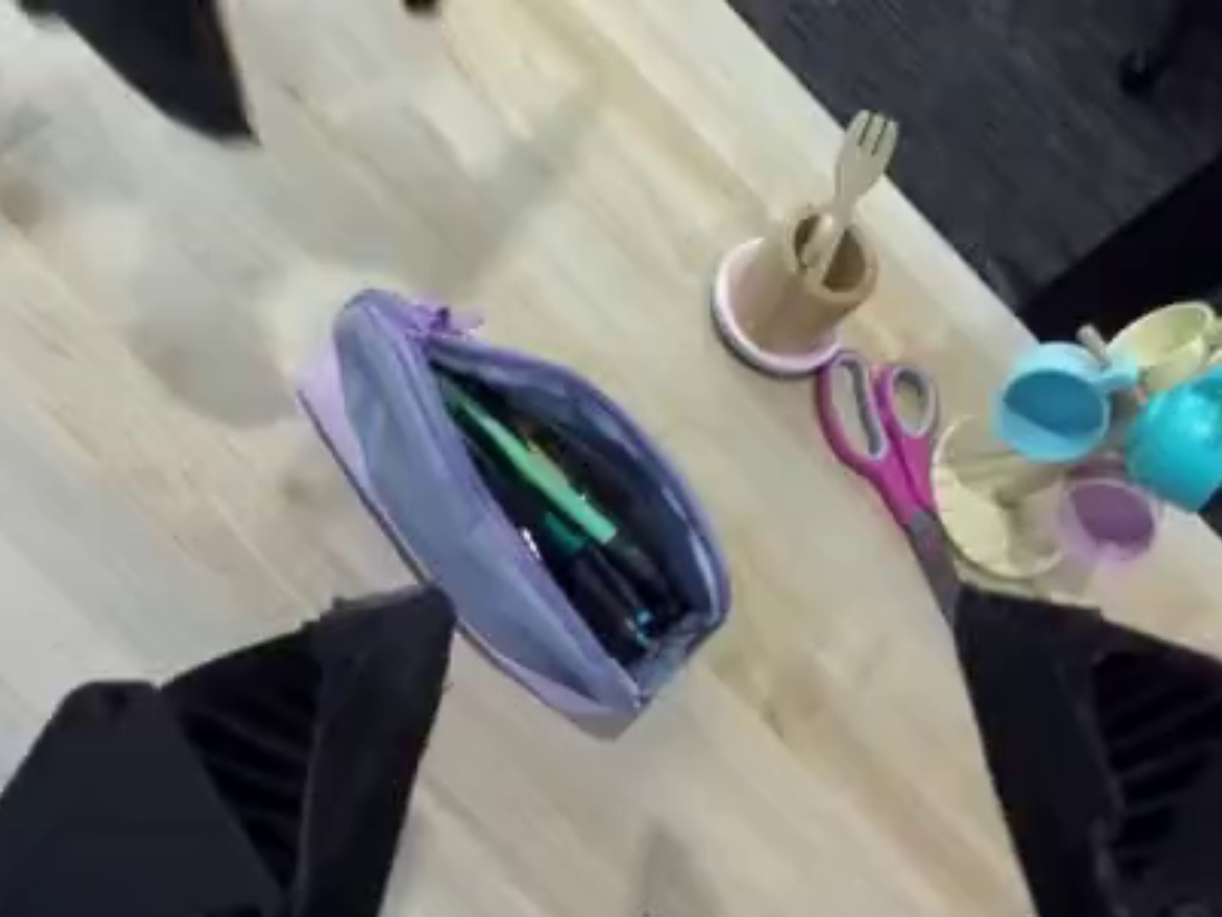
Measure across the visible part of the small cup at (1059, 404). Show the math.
Real size ≈ 6.0 cm
Edges: (1033, 457), (1086, 351)
Size in pixels = √((1086 − 1033)² + (457 − 351)²) = 119 px
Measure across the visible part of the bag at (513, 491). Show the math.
Real size ≈ 20.7 cm
Edges: (338, 316), (680, 659)
Size in pixels = √((680 − 338)² + (659 − 316)²) = 484 px
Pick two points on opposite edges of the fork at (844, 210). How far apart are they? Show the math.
Real size ≈ 8.9 cm
Edges: (818, 285), (880, 113)
Size in pixels = √((880 − 818)² + (285 − 113)²) = 183 px
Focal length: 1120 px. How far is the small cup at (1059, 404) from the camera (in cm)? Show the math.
Depth = focal length × real size ÷ size in pixels = 1120 × 6.0 ÷ 119 = 56.5 cm
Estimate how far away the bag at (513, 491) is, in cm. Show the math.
Depth = focal length × real size ÷ size in pixels = 1120 × 20.7 ÷ 484 = 47.9 cm
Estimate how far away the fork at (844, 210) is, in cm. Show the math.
Depth = focal length × real size ÷ size in pixels = 1120 × 8.9 ÷ 183 = 54.5 cm
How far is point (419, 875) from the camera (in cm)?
47.4
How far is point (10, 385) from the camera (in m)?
0.470
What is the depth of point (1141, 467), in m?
0.495
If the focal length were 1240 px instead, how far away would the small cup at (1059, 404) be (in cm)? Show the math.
Depth = focal length × real size ÷ size in pixels = 1240 × 6.0 ÷ 119 = 62.5 cm
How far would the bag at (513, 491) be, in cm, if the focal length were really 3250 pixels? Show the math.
Depth = focal length × real size ÷ size in pixels = 3250 × 20.7 ÷ 484 = 139.0 cm
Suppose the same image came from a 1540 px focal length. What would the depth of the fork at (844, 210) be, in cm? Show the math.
Depth = focal length × real size ÷ size in pixels = 1540 × 8.9 ÷ 183 = 74.9 cm
